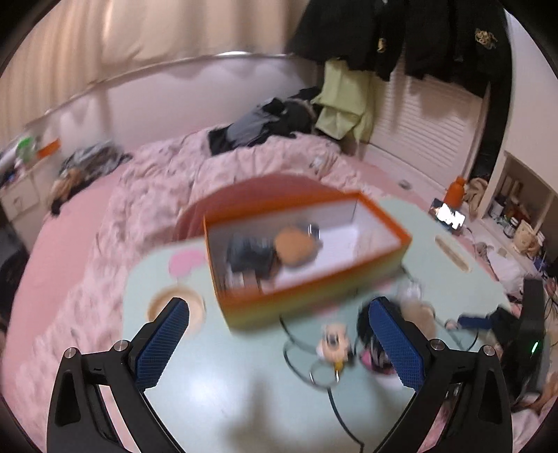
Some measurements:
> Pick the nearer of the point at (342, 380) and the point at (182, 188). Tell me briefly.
It looks like the point at (342, 380) is nearer.
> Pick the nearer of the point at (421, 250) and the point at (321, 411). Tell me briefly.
It looks like the point at (321, 411) is nearer.
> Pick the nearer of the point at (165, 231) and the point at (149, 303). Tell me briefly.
It looks like the point at (149, 303) is nearer.
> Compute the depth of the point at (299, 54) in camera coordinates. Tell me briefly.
The camera is 0.907 meters from the point at (299, 54).
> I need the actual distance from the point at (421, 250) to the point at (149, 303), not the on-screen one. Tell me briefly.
Best guess: 0.420 meters.
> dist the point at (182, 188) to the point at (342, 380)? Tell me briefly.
About 0.635 meters, straight-line.
